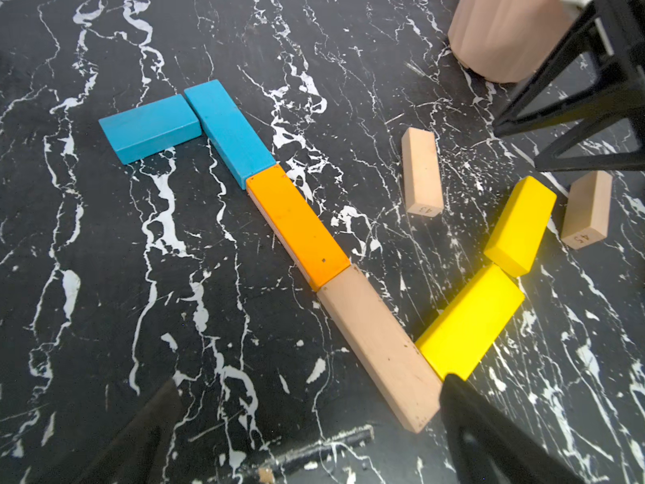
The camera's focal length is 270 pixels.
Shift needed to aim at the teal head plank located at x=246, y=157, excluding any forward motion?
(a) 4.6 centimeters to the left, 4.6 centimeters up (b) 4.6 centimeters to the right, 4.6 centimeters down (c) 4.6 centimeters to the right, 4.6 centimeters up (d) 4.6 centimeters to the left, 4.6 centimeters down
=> a
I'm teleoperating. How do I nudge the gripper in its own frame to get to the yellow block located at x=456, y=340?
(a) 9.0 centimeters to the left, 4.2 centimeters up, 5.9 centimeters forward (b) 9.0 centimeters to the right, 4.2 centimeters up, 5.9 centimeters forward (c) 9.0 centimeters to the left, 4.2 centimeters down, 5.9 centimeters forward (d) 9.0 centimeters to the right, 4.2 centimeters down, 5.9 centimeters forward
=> d
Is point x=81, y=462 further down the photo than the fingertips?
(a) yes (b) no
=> a
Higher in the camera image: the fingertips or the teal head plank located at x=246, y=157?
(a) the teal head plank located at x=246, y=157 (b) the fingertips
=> a
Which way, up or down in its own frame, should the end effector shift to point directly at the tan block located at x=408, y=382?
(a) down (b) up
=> a
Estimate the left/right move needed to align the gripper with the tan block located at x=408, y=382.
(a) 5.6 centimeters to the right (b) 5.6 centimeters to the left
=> a
